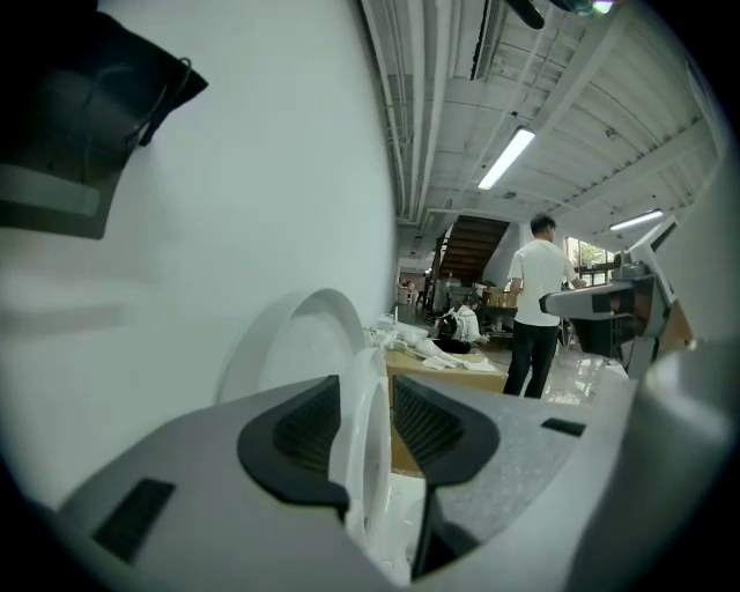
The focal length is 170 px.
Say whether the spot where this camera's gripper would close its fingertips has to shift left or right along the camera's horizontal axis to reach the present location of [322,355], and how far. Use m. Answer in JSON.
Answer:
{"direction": "left", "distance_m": 0.079}

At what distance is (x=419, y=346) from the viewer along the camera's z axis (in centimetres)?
91.2

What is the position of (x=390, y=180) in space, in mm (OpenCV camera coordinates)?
(294, -1430, 2042)

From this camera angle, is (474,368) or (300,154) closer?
(300,154)

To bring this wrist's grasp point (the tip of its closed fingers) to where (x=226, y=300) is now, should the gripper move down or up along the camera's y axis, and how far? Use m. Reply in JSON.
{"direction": "up", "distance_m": 0.038}

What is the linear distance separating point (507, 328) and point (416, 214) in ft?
9.73

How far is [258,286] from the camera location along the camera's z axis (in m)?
0.31

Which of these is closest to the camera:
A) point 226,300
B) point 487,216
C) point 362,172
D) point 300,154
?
point 226,300

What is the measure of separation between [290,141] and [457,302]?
3606mm

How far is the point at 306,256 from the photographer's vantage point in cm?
47.2

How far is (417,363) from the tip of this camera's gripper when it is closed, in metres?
0.75

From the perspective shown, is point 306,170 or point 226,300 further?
point 306,170

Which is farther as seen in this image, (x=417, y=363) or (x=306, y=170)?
(x=417, y=363)

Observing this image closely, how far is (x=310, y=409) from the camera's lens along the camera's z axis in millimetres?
80

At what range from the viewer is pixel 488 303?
3003mm

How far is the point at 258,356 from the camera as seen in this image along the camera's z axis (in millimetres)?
118

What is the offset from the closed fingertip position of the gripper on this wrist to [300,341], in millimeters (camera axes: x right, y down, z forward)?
(-93, 11, 96)

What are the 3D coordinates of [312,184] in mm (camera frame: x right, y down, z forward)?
(-159, -308, 447)

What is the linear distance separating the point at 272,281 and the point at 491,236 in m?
4.79

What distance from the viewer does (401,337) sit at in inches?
44.59

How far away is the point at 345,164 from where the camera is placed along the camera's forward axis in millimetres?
655

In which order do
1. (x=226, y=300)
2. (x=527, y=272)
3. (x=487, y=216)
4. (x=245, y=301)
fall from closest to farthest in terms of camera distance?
(x=226, y=300) → (x=245, y=301) → (x=527, y=272) → (x=487, y=216)

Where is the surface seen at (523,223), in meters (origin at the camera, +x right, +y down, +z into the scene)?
(3.394, -1.460, 2.913)

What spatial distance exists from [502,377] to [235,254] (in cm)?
100.2

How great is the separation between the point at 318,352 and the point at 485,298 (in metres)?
3.88

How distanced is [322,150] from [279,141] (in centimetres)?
21.8

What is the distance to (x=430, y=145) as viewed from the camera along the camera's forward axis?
1466mm
